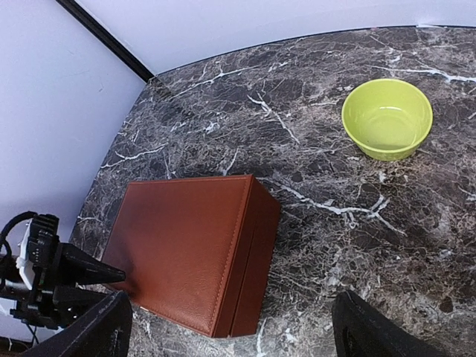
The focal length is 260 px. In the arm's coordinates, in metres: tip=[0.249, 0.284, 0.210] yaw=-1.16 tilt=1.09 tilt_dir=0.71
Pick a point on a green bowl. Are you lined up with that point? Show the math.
Green bowl: pixel (387, 113)
Going straight down, the gripper lands at: (324, 312)
Error right in the picture ≈ 0.134 m
Error up in the picture ≈ 0.222 m
Picture right, in the arm's axes = (cos(yaw), sin(yaw)) = (cos(-1.16), sin(-1.16)) = (0.399, -0.917)
Picture up, in the arm's axes = (-sin(yaw), cos(yaw)) = (0.917, 0.399)
Move = error right × picture right + error up × picture up = 0.134 × (0.399, -0.917) + 0.222 × (0.917, 0.399) = (0.257, -0.034) m
New position = tip + move = (0.249, 0.284) + (0.257, -0.034) = (0.506, 0.250) m
Distance to move = √(0.257² + (-0.034)²) = 0.259 m
Lined up (within 0.02 m)? 0.259 ≥ 0.02, so no
